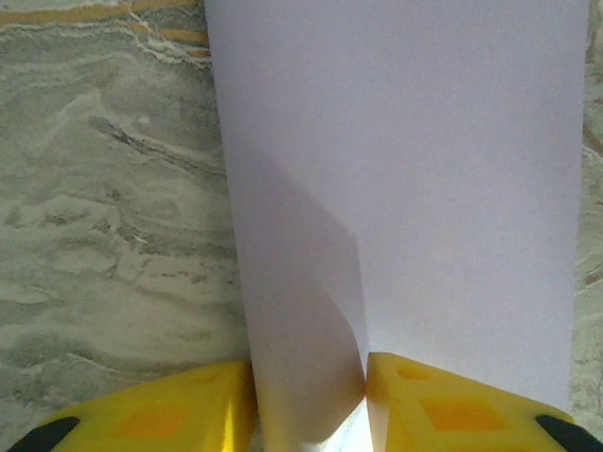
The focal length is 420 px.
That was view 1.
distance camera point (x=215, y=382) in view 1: approximately 7.6 cm
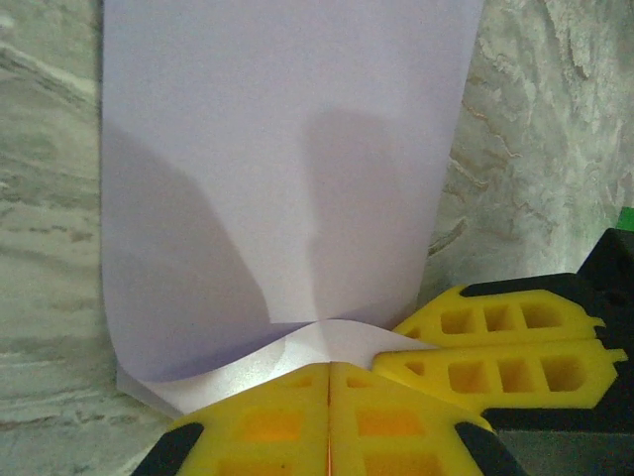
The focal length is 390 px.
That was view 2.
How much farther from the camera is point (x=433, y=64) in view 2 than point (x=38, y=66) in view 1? 4.7 cm
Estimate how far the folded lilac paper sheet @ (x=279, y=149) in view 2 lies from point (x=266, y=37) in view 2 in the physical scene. approximately 2.3 cm
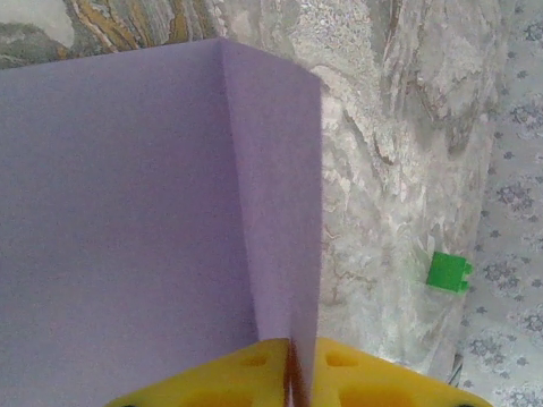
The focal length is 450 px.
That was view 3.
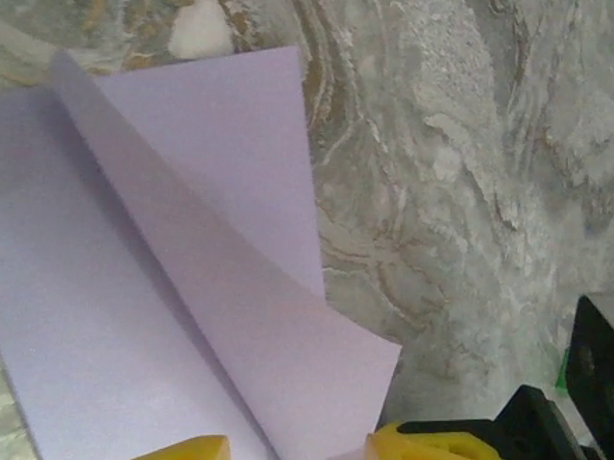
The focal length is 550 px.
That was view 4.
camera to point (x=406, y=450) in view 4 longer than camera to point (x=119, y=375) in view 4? no
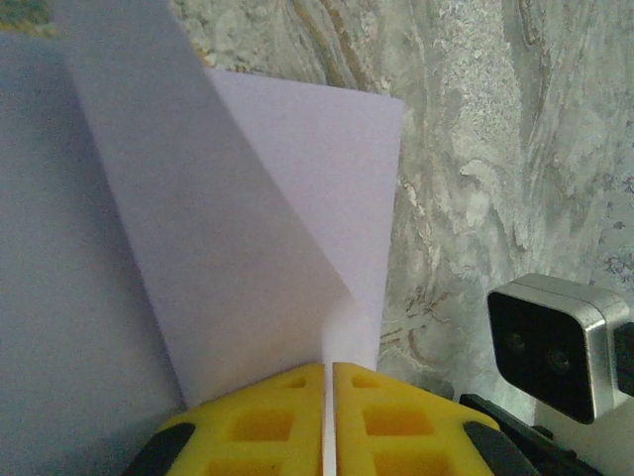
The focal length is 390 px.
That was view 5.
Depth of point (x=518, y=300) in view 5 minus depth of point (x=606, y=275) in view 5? approximately -41.1 cm
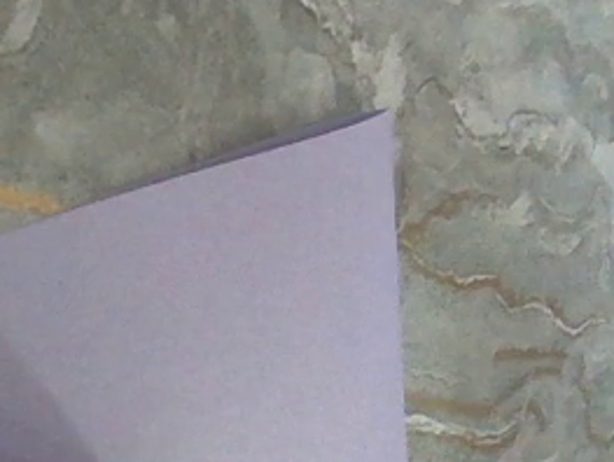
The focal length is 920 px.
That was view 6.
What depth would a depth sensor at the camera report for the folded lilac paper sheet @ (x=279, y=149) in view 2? approximately 8.8 cm
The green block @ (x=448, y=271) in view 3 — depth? approximately 39.0 cm
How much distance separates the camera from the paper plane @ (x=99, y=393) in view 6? approximately 8.0 cm
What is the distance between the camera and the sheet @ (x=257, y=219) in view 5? approximately 6.9 cm
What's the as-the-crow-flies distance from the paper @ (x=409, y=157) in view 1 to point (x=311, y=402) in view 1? approximately 5.8 cm
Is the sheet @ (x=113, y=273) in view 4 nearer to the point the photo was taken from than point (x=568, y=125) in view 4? yes
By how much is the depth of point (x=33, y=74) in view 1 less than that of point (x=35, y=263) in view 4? 4.1 cm
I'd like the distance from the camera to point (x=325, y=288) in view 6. approximately 10.3 cm
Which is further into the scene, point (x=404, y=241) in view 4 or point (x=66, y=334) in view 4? point (x=404, y=241) in view 4
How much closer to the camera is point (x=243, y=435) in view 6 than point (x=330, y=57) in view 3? 9.7 cm
